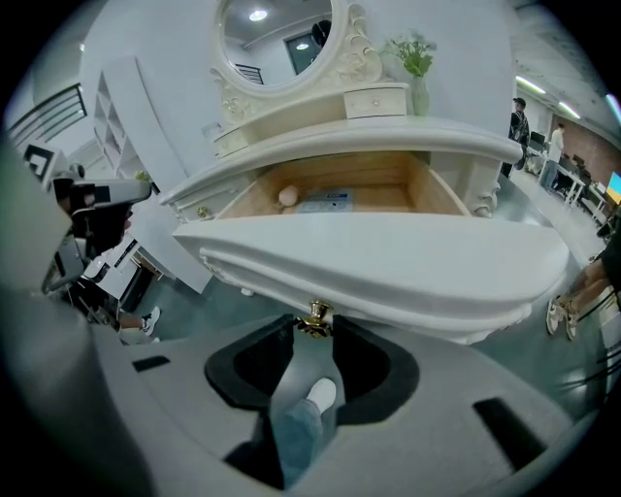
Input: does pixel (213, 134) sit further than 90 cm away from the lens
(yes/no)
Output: no
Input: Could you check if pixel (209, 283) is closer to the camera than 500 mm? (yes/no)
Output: no
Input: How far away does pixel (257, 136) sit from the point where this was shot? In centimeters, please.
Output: 51.5 cm
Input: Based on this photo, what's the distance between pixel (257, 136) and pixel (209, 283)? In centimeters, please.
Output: 117.2 cm
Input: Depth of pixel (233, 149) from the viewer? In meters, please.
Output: 0.486 m
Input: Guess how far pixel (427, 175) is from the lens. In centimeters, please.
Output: 16.3 cm
